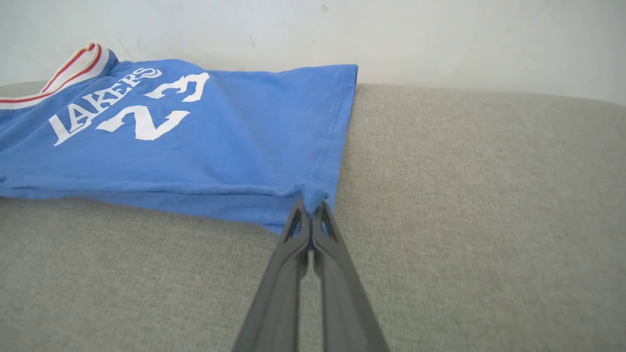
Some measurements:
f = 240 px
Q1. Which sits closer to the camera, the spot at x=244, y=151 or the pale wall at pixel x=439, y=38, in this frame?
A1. the spot at x=244, y=151

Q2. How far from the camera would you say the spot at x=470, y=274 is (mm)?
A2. about 145 millimeters

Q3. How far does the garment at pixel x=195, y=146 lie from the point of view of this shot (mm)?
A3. about 214 millimeters

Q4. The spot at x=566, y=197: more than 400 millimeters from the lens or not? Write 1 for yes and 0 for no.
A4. 0

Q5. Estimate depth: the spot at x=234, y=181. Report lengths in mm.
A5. about 181 millimeters

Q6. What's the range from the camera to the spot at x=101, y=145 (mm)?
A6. about 224 millimeters

